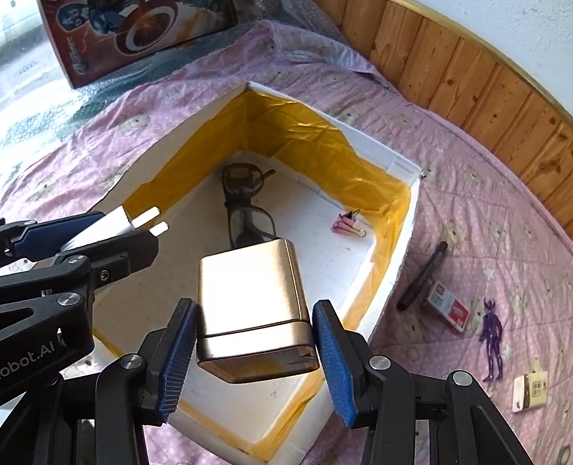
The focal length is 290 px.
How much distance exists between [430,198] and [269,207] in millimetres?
269

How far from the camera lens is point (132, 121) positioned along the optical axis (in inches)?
16.45

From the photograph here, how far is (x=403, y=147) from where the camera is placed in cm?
49.2

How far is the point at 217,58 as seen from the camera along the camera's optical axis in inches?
20.84

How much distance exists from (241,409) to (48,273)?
235mm

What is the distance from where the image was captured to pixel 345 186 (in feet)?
1.166

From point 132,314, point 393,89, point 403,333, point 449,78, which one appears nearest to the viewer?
point 132,314

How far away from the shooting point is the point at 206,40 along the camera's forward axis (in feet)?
1.882

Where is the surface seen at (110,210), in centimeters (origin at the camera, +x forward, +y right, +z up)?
(21.4, -14.8, 1.9)

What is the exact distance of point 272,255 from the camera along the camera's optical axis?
127 millimetres

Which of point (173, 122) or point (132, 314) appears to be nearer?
point (132, 314)

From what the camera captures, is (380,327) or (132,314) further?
(380,327)

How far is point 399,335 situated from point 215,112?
0.322m

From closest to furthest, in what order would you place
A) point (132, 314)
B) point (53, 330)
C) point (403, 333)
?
1. point (53, 330)
2. point (132, 314)
3. point (403, 333)

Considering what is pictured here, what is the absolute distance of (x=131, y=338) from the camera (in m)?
0.251

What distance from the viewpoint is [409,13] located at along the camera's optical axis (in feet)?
1.500

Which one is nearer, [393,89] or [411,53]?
[411,53]

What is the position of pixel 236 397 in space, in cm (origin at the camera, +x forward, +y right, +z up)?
(24.6, -4.4, -16.0)

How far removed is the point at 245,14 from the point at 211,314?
774 mm

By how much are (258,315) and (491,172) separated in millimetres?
643

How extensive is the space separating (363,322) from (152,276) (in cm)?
22.0

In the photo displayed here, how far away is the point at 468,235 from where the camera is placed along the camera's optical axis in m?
0.409

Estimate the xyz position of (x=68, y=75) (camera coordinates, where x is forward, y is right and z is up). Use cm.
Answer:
(41.5, -44.3, 33.3)
